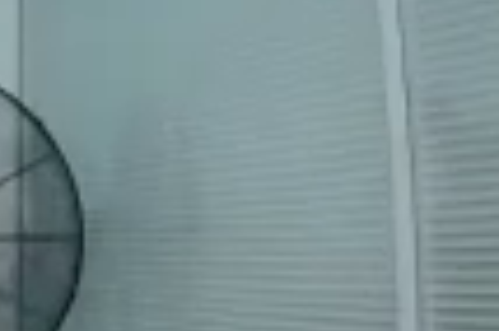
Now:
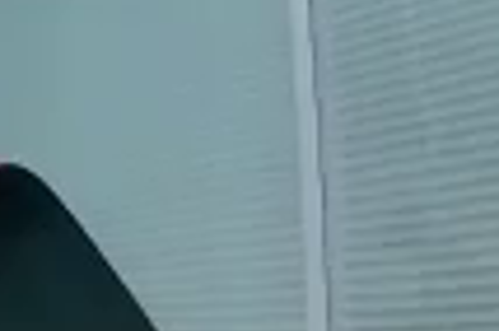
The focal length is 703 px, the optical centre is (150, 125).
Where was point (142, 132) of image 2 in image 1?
[230, 11]
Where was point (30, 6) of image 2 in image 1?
out of view
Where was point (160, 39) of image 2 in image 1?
out of view
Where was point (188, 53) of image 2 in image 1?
out of view
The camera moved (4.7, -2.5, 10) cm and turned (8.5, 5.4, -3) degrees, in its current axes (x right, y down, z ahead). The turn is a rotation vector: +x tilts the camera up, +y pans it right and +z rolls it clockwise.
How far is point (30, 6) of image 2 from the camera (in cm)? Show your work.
Same point in image 1: out of view, so can't triangulate
Depth by eye: about 153.1 cm
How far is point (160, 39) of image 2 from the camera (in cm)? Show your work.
Same point in image 1: out of view, so can't triangulate
Depth by eye: about 124.4 cm
